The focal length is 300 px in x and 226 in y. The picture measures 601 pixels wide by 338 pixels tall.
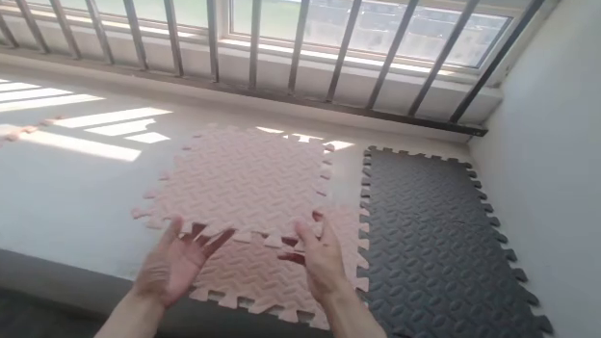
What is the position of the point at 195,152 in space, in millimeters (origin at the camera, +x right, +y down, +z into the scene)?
(-210, -47, 601)

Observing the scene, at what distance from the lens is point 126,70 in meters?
0.930

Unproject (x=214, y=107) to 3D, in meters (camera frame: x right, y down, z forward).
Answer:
(-0.290, -0.272, 0.963)

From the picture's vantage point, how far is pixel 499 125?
80.5 cm

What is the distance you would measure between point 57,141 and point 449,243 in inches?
39.34

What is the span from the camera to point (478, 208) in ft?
2.442

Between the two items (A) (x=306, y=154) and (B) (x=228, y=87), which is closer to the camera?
(A) (x=306, y=154)

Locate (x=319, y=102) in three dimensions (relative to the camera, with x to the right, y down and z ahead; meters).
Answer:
(0.059, -0.270, 0.884)

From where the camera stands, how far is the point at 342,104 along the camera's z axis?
877 mm

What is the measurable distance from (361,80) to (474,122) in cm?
37.0

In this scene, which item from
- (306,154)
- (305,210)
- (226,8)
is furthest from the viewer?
(226,8)

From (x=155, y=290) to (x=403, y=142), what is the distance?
79.3 cm

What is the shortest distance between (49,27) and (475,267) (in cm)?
142.5

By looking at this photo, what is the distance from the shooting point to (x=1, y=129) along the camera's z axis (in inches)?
31.48

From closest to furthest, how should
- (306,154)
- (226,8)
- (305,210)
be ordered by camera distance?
(305,210) < (306,154) < (226,8)

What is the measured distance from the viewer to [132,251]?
0.576 meters

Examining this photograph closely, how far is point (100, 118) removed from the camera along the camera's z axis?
869mm

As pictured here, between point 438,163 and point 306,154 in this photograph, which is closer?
point 306,154

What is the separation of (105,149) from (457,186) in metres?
0.922

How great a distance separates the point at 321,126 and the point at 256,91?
0.260 m

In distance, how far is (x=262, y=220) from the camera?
19.90 inches

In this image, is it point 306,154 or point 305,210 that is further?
point 306,154

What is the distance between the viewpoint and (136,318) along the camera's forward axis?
15.55 inches
